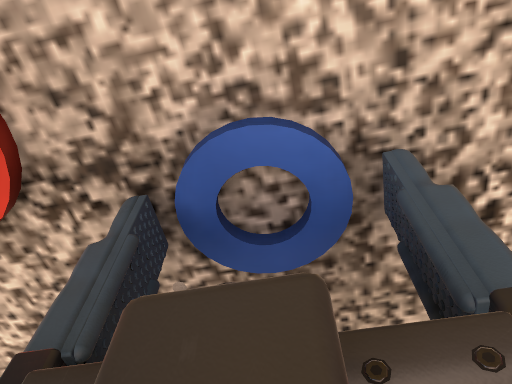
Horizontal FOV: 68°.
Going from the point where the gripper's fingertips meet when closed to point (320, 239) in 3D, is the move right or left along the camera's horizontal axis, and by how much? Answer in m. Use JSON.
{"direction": "right", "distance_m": 0.024}

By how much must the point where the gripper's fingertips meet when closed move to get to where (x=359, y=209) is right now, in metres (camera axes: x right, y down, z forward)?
(0.041, 0.004, 0.009)

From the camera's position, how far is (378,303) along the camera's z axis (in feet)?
0.651

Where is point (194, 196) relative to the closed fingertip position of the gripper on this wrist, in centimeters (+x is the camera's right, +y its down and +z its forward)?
(-3.0, -0.2, -0.3)

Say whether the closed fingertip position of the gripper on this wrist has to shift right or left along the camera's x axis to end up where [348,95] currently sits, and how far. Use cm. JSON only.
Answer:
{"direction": "right", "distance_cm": 3.0}

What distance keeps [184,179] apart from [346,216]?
6.9 centimetres

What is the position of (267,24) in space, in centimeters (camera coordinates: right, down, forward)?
(0.4, -5.7, 12.8)

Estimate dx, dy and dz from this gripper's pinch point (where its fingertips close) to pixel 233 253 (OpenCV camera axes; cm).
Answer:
(-1.5, 2.4, 1.3)

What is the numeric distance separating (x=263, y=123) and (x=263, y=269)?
7.1 cm

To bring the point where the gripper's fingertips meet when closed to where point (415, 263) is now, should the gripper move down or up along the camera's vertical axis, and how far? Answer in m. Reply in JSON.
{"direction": "down", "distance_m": 0.019}

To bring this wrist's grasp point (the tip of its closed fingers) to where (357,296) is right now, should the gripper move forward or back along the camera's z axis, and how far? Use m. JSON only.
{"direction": "forward", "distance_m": 0.038}

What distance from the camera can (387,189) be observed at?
0.144 m

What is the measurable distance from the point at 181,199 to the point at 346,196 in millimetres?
68

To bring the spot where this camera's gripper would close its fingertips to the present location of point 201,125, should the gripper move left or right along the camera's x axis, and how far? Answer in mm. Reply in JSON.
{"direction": "left", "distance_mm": 26}

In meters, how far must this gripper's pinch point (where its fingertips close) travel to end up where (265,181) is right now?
0.009

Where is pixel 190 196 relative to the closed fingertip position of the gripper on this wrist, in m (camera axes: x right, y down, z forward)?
(-0.031, -0.002, -0.003)

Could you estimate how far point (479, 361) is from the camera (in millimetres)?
60

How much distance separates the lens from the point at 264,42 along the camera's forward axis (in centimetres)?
13.1

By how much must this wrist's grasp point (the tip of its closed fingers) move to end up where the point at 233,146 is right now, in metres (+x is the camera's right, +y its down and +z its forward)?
(-0.013, -0.021, -0.015)

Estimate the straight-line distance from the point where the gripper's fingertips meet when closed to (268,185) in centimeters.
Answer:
0.8
